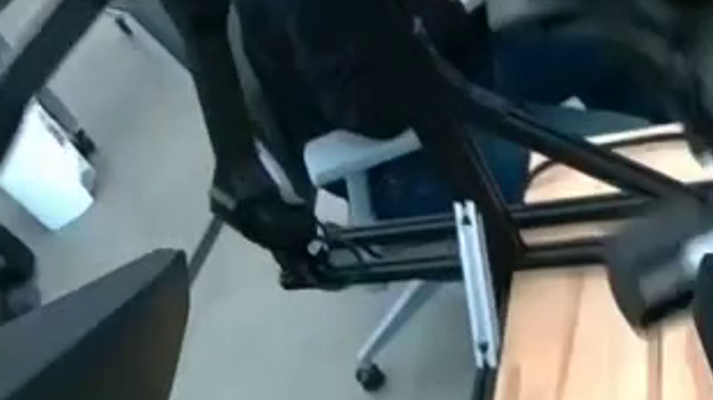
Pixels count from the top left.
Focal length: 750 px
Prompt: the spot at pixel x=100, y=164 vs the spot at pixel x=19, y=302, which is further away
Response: The spot at pixel x=100, y=164.

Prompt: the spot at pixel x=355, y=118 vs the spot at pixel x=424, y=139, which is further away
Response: The spot at pixel x=355, y=118.

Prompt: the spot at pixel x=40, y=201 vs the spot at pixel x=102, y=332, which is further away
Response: The spot at pixel x=40, y=201.

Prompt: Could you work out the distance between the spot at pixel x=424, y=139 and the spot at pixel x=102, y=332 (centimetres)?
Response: Around 57.4 cm.

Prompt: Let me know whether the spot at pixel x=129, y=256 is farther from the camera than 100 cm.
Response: Yep.

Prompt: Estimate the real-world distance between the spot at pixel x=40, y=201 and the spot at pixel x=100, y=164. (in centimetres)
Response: Around 38.7 cm.

